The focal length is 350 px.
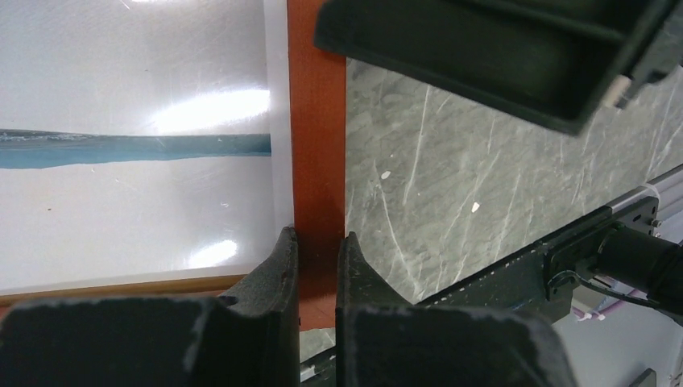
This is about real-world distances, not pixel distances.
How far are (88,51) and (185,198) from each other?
0.290 ft

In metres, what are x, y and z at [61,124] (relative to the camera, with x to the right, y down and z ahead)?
(-0.139, -0.035, 0.171)

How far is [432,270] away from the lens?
32.2 cm

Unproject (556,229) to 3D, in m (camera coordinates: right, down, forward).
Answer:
(0.241, 0.038, 0.385)

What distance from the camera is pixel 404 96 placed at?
257mm

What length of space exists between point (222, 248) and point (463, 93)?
18.4 cm

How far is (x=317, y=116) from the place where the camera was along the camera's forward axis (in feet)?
0.387

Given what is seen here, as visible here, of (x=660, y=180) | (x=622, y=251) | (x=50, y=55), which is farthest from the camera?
(x=660, y=180)

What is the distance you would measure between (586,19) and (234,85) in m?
0.168

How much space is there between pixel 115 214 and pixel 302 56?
15.2 centimetres

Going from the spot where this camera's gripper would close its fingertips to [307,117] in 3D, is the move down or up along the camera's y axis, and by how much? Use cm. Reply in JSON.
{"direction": "up", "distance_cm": 4.4}

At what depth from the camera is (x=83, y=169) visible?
0.598ft

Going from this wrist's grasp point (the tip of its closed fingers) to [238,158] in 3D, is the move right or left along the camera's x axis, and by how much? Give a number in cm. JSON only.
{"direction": "left", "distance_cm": 5.7}

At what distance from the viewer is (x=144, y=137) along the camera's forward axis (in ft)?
0.623

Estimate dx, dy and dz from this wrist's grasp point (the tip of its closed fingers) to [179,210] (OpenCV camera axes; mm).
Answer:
(-92, -9, 60)

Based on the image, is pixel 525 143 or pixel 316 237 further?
pixel 525 143

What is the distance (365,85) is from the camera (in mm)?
242

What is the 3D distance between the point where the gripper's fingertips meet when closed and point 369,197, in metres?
0.125

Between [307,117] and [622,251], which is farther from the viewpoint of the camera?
[622,251]

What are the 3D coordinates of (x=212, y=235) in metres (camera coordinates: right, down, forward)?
(-0.083, 0.025, 0.224)

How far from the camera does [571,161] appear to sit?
0.362 metres

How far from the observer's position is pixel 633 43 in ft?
0.263

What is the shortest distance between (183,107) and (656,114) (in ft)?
1.659

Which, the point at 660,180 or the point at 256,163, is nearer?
the point at 256,163

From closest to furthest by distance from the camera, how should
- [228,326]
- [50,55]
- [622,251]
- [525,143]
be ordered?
[228,326] < [50,55] < [525,143] < [622,251]

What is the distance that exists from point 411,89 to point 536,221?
0.215 m

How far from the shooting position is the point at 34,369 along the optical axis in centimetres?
3.0
